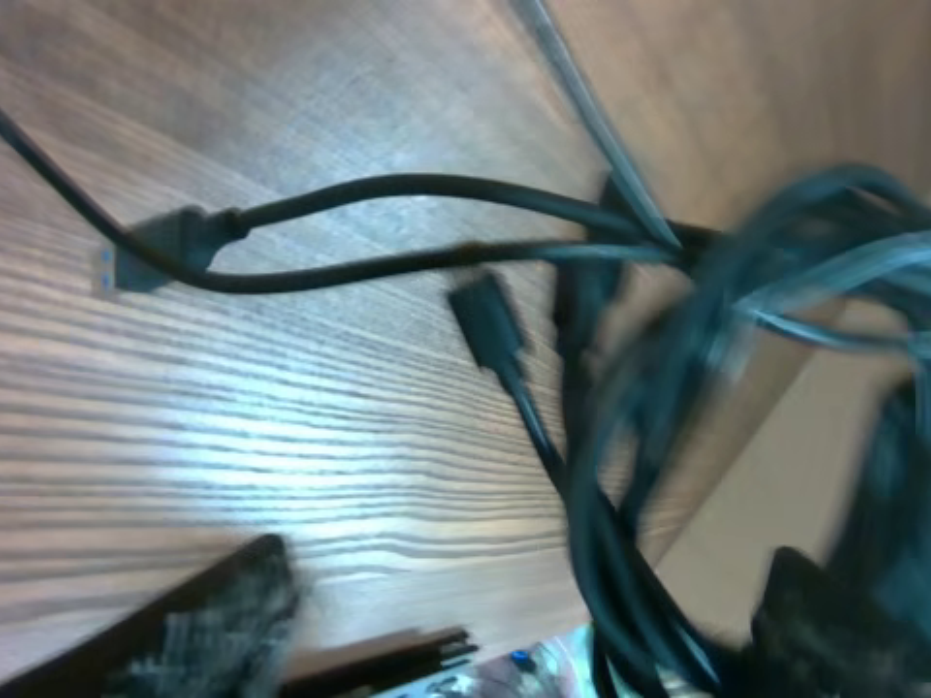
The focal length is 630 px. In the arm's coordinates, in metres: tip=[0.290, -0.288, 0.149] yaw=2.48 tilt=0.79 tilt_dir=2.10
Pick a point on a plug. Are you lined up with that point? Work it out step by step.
Plug: pixel (183, 233)
Where the gripper would land if it went straight down: (159, 200)
Gap right in the picture: about 0.003 m
Gap up in the picture: about -0.012 m
Picture right, in the arm's axes = (cos(yaw), sin(yaw)) = (cos(2.48), sin(2.48)) = (-0.789, 0.614)
Picture up, in the arm's axes = (-sin(yaw), cos(yaw)) = (-0.614, -0.789)
Move = gap right * picture right + gap up * picture up = 0.003 * (-0.789, 0.614) + (-0.012) * (-0.614, -0.789) = (0.005, 0.011) m
New position = tip + move = (0.290, -0.288) + (0.005, 0.011) = (0.295, -0.277) m
Distance to move = sqrt(0.005^2 + 0.011^2) = 0.012 m
Lined up (within 0.02 m)? 0.012 < 0.02, so yes
